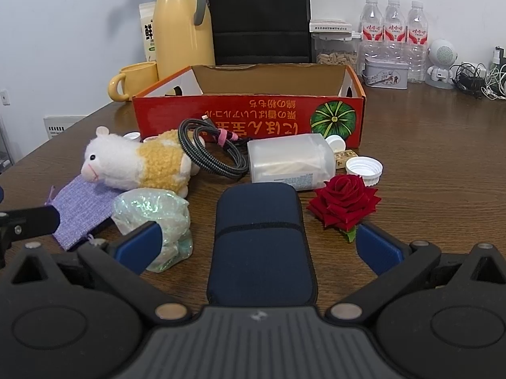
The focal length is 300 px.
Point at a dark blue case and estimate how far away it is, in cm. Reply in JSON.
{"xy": [260, 265], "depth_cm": 18.2}
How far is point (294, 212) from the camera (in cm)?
22.9
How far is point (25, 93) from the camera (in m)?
1.15
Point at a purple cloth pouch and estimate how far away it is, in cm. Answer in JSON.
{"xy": [82, 203], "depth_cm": 27.1}
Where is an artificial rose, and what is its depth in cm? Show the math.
Position in the image: (345, 201)
Opposite edges: (320, 219), (365, 185)
Apparent size = sqrt((365 - 320)**2 + (219 - 185)**2) = 56 px
Actual size ~ 4.8 cm
Distance = focal length * actual size / apparent size = 300 * 4.8 / 56 = 25.7 cm
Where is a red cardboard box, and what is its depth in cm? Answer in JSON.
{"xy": [264, 100], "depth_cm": 36.8}
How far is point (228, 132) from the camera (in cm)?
36.9
